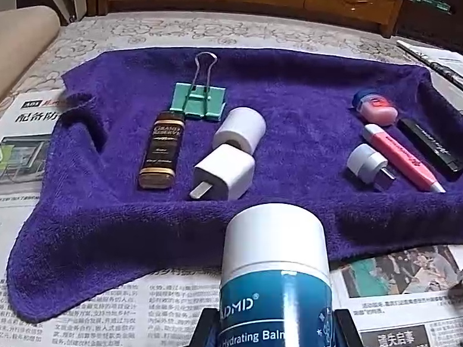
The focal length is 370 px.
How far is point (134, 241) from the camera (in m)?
0.17
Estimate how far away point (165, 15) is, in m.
1.68
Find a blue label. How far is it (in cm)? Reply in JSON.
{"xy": [275, 338], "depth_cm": 8.9}
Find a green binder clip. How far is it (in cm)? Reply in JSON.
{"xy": [196, 101], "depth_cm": 27.8}
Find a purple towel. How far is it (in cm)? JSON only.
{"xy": [96, 233], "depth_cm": 16.2}
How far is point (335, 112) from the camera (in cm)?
32.4
